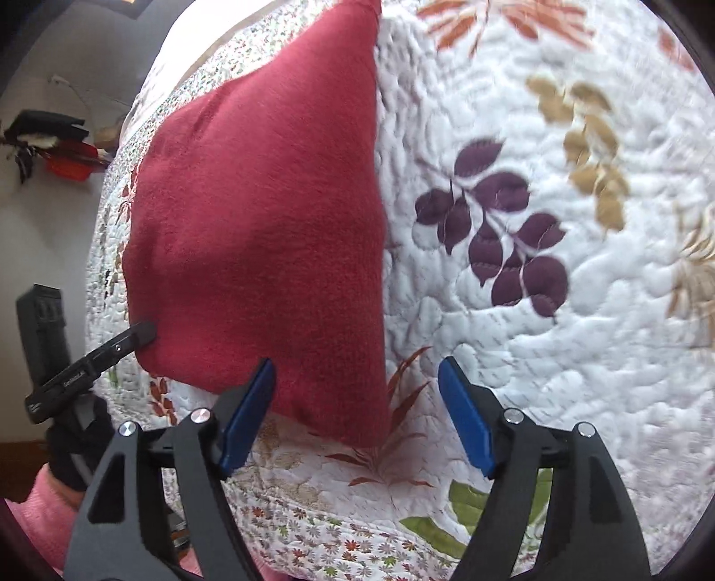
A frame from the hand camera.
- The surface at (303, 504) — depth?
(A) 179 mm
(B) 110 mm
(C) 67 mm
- A
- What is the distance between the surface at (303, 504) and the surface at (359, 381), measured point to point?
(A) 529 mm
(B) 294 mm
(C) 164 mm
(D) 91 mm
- C
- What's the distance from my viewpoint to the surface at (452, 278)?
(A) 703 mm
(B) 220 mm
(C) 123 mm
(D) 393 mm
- C
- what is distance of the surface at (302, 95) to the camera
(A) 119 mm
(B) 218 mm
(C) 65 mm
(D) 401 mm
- A
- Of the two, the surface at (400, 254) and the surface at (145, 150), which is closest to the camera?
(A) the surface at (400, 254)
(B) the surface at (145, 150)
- A
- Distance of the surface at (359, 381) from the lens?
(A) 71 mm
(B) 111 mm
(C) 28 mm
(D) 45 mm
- B
